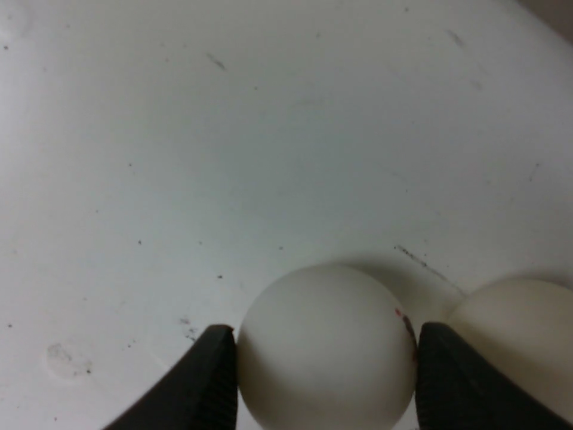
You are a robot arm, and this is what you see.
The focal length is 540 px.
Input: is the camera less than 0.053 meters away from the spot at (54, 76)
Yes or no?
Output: No.
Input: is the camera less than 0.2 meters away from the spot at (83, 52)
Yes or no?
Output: Yes.
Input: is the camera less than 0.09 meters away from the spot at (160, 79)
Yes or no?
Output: No.
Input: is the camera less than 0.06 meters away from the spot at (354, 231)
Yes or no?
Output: No.
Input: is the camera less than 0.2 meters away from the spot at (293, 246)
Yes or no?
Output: Yes.
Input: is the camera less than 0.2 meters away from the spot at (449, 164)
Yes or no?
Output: Yes.
